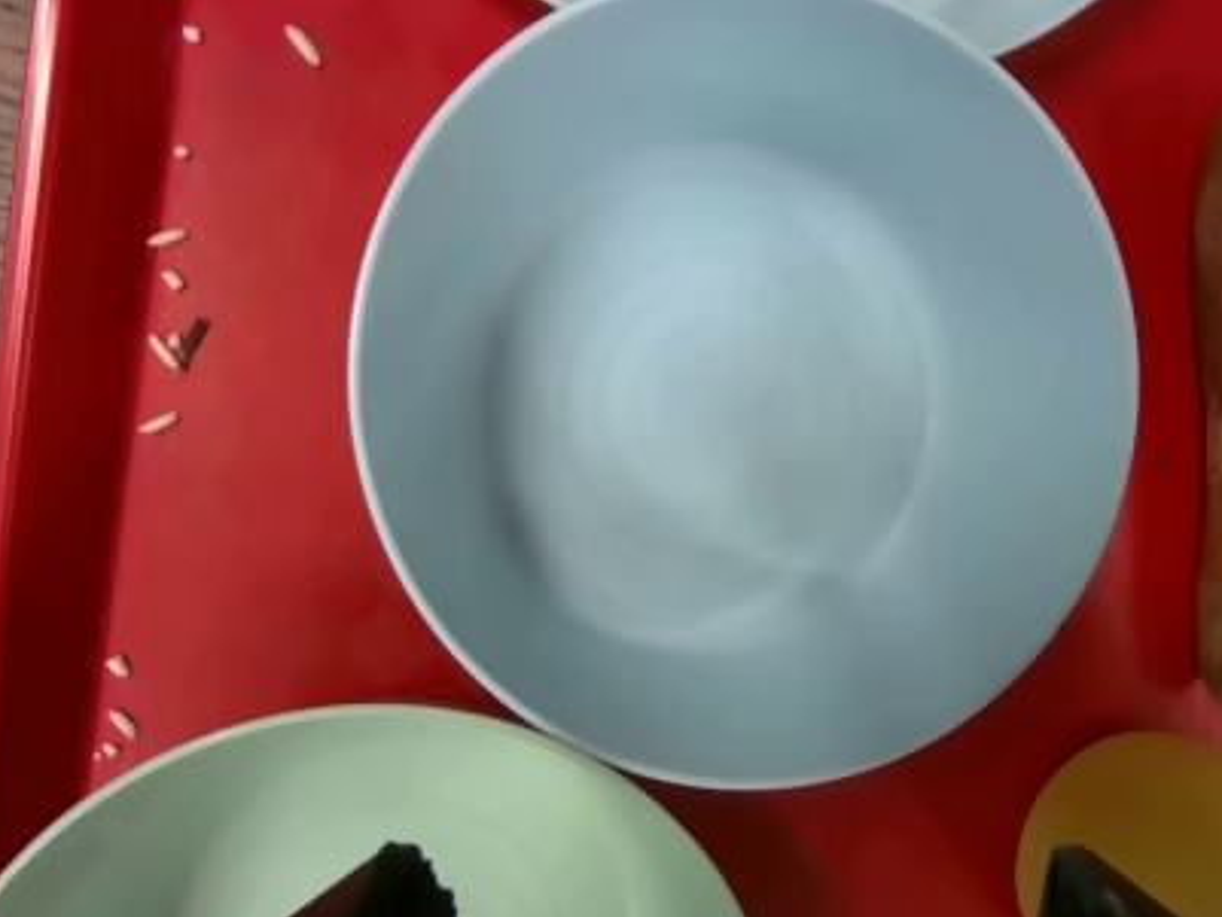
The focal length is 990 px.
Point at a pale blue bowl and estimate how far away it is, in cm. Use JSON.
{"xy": [745, 394], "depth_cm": 19.2}
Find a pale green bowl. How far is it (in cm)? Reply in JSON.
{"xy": [540, 894], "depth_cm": 19.1}
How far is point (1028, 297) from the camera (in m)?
0.17
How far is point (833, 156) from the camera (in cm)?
17.6
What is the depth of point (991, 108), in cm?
15.3
